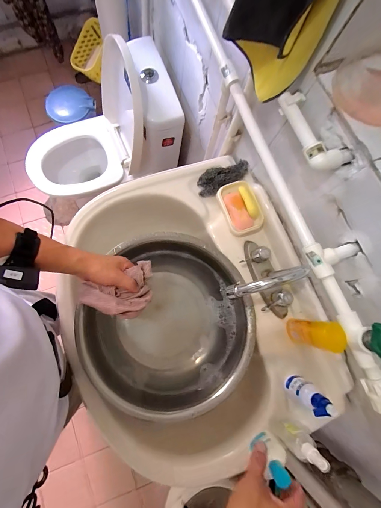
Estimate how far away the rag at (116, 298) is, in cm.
46.7
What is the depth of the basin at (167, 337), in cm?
58.6
